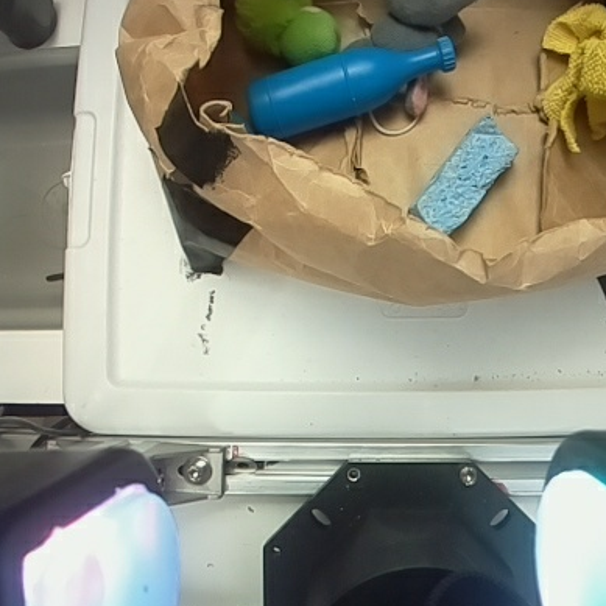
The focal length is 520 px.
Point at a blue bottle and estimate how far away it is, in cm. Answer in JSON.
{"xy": [338, 88], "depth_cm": 26.2}
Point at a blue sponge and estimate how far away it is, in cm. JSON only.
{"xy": [483, 155], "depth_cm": 26.6}
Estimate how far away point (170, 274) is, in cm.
29.6
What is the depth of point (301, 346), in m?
0.289
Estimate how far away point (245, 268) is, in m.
0.294
